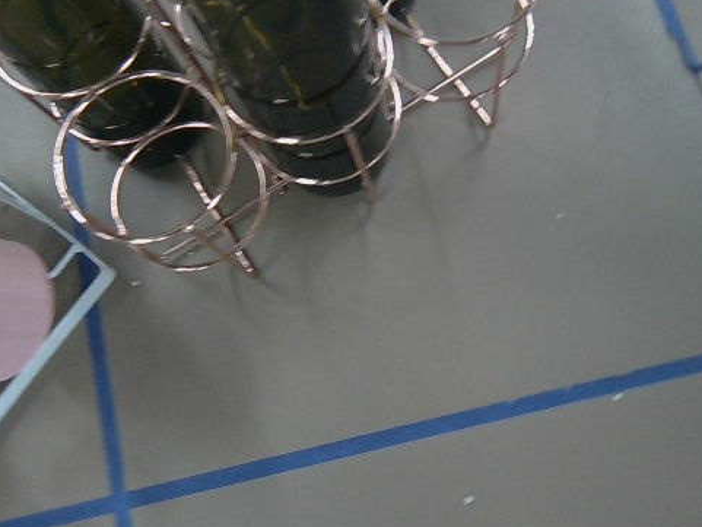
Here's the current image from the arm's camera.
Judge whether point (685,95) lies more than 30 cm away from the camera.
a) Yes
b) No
a
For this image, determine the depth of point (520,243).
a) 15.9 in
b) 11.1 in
a
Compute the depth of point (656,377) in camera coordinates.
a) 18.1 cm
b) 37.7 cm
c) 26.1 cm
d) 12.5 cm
b
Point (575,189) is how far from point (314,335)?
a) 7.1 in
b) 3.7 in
a
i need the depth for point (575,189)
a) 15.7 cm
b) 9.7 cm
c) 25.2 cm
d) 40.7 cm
d
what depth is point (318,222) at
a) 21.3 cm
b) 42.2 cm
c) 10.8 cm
b
